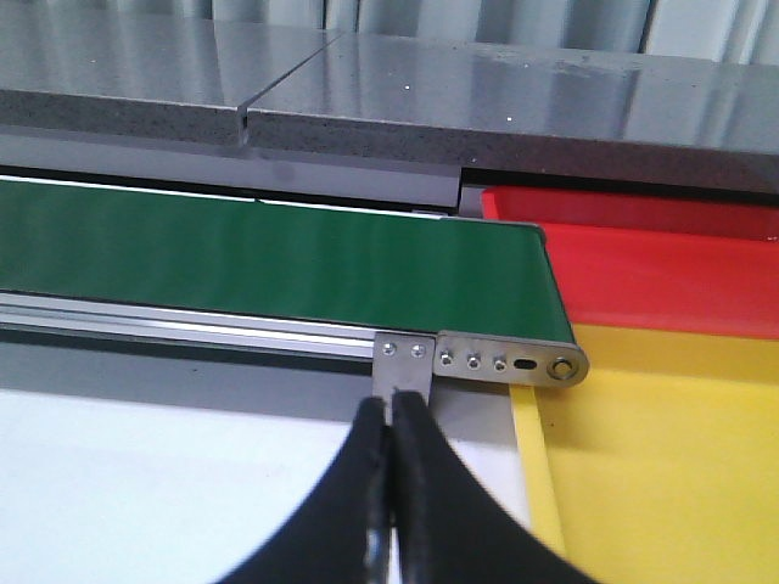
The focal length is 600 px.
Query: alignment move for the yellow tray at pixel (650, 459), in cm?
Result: Lining up the fingers on the yellow tray means moving them 14.4 cm to the right and 14.3 cm down.
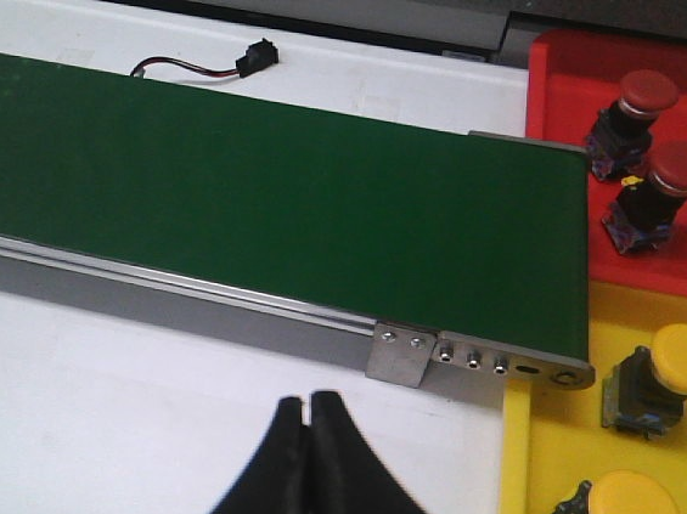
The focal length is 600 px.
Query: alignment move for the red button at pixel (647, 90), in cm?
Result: Lining up the fingers on the red button at pixel (647, 90) means moving them 22.3 cm to the right and 4.6 cm up.
